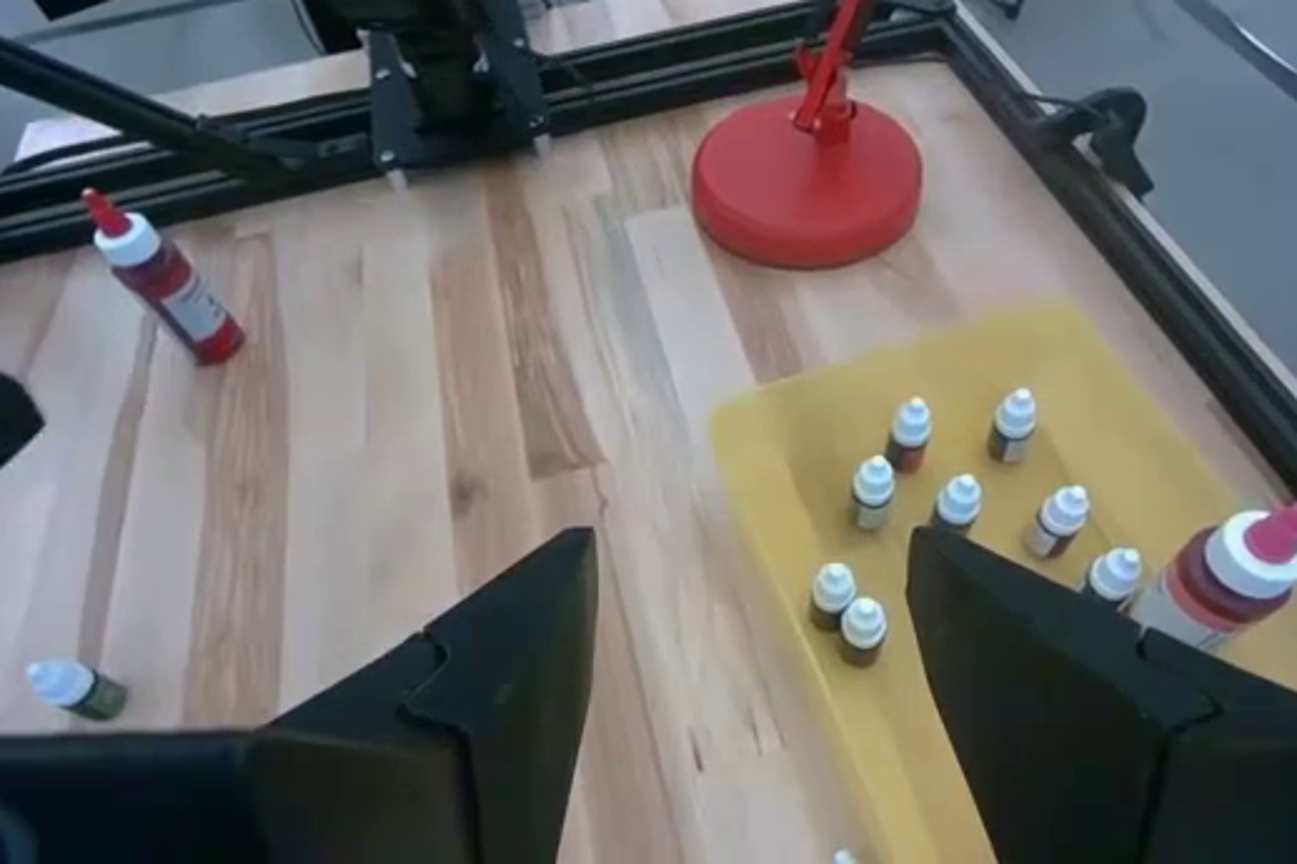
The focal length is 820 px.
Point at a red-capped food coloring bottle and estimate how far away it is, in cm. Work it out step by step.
Location: (153, 266)
Edges: (82, 195), (232, 353)
Apparent size = √((232 − 82)² + (353 − 195)²) = 218 px
True size ≈ 11.4 cm
Distance from the camera = focal length × true size ÷ apparent size = 820 × 11.4 ÷ 218 = 42.9 cm
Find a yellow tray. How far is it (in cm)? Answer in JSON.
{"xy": [804, 426], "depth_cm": 43.4}
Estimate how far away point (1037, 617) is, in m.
0.077
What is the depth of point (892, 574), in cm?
38.2
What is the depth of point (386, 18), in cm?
49.7
